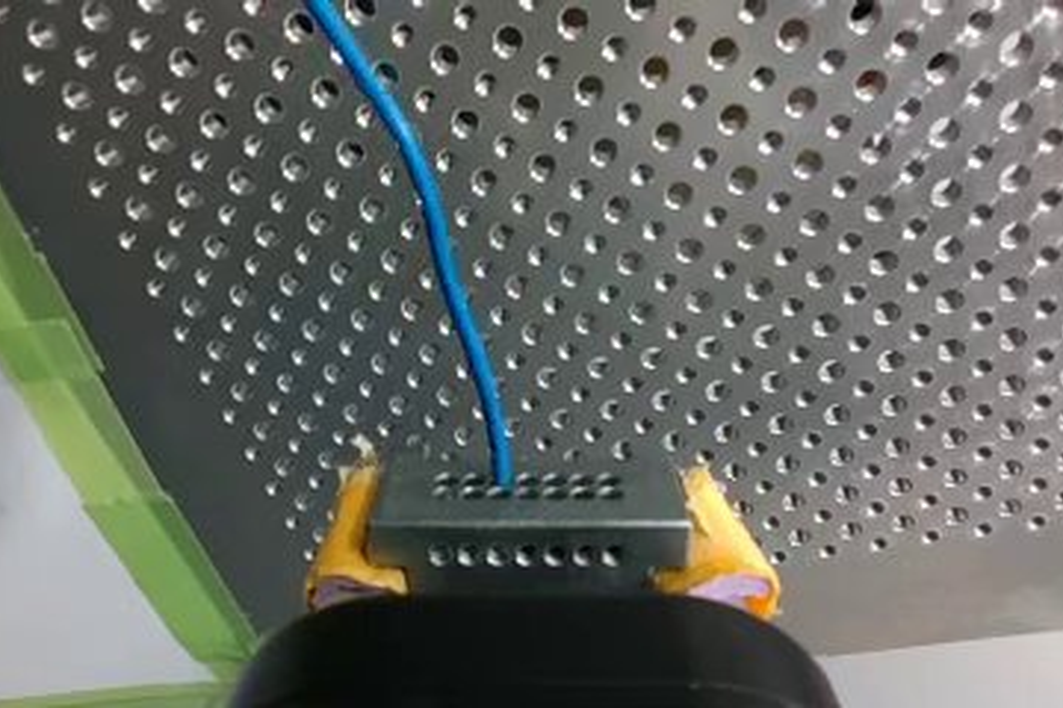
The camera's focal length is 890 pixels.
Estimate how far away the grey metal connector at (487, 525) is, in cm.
11.2
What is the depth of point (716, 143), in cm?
27.8
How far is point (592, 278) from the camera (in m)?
0.310
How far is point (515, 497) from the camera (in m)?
0.117
